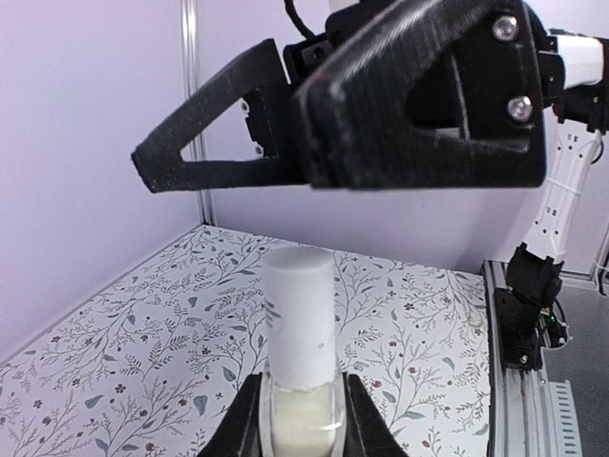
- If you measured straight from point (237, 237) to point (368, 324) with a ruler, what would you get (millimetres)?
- ~409 mm
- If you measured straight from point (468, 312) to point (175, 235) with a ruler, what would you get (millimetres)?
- ~694 mm
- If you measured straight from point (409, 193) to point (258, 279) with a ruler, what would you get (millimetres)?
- ~356 mm
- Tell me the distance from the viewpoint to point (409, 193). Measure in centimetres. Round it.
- The camera is 65 cm from point (409, 193).
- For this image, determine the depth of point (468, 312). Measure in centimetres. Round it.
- The camera is 50 cm from point (468, 312).
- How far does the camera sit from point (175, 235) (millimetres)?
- I'd say 796 mm.
